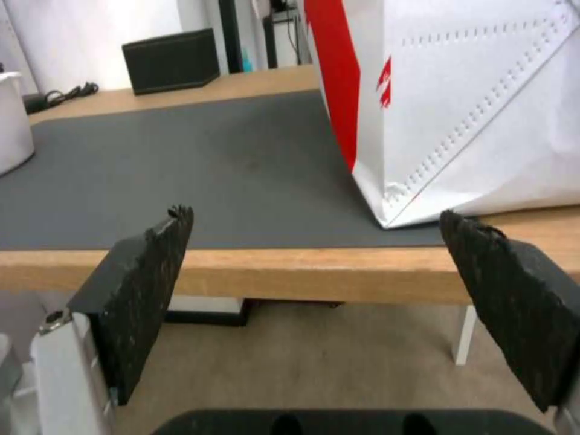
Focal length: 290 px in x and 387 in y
Can you tell if the red-and-white takeout bag at (x=460, y=103) is more than 30 cm away from the camera? Yes or no?
Answer: No
Assess if the white round bowl at (x=14, y=123) is at a larger distance from the camera than the long light-wood tabletop at (x=290, y=274). Yes or no?
Answer: Yes
depth from camera for the black rectangular box at (x=171, y=60)
Use centimeters. No need to be exact. Digits only.
Answer: 73
How far does the camera sit from the large dark grey rectangular mat at (x=181, y=169)? Use centimeters. No need to be exact. Digits only.
Answer: 37
what is distance of the spot at pixel (x=269, y=393) to the camera
Use centimeters. No need to be exact. Digits only.
Answer: 101
How far does the spot at pixel (x=459, y=241) lie from the point of view of this shot? Use centimeters. No need to be exact. Digits only.
Answer: 11
How far off is the white round bowl at (x=14, y=123) from the red-and-white takeout bag at (x=460, y=103)? Use centimeters. No need to be exact. Digits only.
Answer: 57
